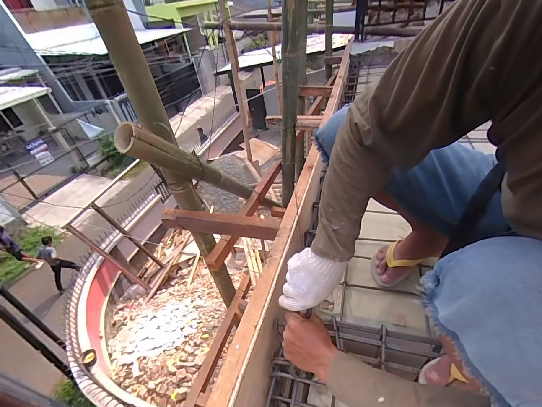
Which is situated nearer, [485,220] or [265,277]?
[485,220]

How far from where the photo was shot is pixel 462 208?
18.52 inches

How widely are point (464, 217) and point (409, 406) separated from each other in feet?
1.081

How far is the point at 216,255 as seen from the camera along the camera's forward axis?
3.258ft

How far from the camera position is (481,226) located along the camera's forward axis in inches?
17.41

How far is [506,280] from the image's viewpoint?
0.185m

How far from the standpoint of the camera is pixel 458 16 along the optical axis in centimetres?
22.5

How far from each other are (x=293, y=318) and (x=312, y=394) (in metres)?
0.210

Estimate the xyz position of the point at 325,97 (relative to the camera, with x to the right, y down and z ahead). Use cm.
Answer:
(40.7, -78.8, 198.5)

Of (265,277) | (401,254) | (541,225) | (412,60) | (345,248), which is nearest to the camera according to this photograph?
(541,225)

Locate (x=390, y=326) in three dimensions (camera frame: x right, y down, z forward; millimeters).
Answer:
(292, 300, 623)

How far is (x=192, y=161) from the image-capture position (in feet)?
2.447

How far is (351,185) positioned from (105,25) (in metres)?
0.559

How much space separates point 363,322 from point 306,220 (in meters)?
0.459

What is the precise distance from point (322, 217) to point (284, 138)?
1.013 metres

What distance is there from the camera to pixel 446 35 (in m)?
0.241

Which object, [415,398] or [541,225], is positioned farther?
[415,398]

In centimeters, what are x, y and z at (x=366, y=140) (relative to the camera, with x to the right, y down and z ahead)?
(13.1, -8.5, 36.0)

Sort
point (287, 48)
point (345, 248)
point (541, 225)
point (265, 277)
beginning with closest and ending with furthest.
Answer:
point (541, 225) < point (345, 248) < point (265, 277) < point (287, 48)

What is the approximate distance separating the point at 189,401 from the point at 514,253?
1087 millimetres

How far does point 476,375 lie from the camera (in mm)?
194

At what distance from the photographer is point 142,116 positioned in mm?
669

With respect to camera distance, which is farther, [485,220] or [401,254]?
[401,254]
